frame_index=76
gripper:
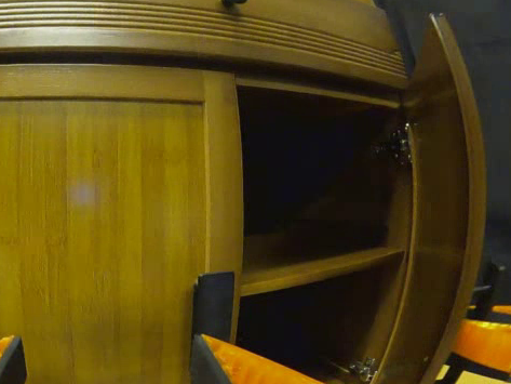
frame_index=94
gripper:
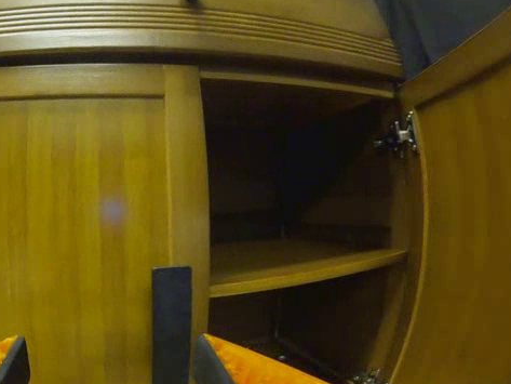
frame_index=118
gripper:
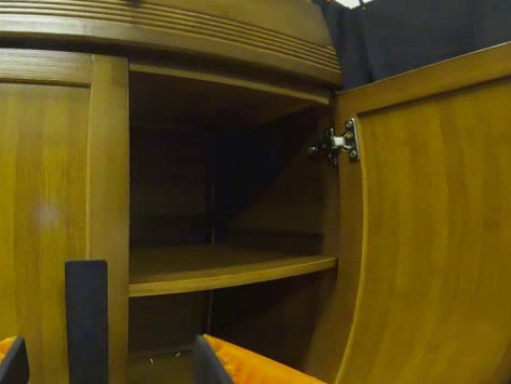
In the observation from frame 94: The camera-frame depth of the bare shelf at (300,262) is 38.8 centimetres.
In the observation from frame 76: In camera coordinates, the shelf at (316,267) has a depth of 37.9 centimetres.
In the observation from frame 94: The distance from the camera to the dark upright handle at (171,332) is 22.9 centimetres.
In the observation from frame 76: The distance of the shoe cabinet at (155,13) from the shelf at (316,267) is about 32.8 centimetres.
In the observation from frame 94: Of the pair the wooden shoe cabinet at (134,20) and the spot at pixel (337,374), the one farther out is the spot at pixel (337,374).
